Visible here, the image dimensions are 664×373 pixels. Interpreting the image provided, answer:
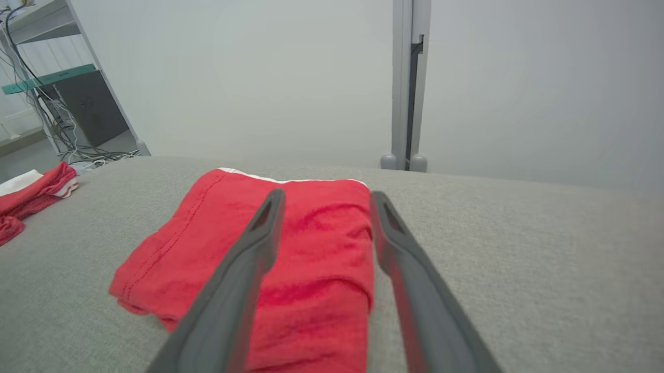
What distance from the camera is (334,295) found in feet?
0.475

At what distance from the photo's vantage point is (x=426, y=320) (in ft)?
0.198

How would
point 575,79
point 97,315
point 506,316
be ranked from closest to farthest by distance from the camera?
point 506,316 → point 97,315 → point 575,79

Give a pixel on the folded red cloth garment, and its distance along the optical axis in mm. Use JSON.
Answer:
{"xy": [181, 248], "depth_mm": 182}

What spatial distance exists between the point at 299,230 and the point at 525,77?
0.518 meters

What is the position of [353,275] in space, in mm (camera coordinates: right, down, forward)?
(14, 56, 153)

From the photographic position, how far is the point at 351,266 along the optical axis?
160mm

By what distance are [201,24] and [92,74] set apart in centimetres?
171.0

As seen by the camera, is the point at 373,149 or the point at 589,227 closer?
the point at 589,227

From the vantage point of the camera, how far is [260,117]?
28.15 inches

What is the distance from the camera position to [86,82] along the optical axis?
5.348 ft

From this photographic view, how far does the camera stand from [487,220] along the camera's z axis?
0.238m

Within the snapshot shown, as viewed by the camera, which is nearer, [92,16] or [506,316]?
[506,316]

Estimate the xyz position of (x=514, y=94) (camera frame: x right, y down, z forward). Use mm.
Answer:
(352, -171, 475)

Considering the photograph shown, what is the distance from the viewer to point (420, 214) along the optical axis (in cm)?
25.4

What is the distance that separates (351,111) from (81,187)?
0.543m

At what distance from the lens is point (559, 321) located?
0.153m

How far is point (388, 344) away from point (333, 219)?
8.8 centimetres
